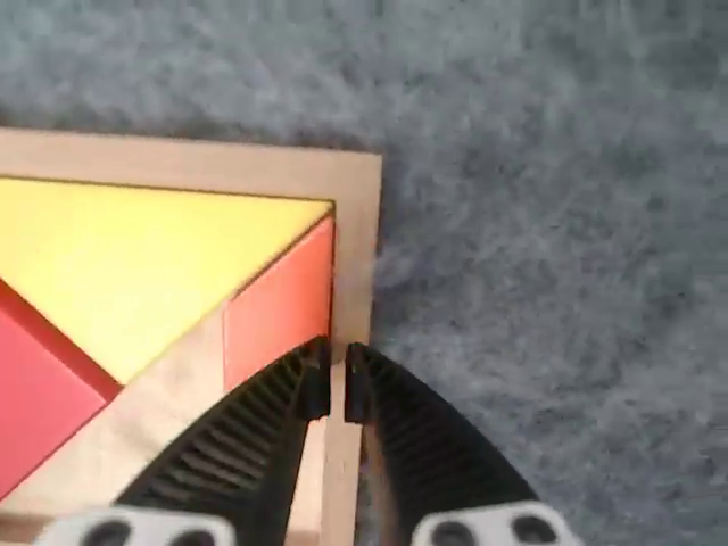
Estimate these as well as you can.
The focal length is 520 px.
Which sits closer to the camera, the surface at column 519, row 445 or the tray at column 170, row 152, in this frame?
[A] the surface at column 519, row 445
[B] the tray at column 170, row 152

B

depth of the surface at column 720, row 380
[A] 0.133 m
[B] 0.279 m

A

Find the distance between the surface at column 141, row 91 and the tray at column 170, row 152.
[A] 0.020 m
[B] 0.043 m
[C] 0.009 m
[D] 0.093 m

A

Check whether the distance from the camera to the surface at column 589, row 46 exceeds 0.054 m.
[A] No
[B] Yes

B

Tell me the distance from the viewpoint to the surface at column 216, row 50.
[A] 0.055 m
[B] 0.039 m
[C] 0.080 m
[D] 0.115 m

D

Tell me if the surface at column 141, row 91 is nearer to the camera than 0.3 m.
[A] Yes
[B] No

A

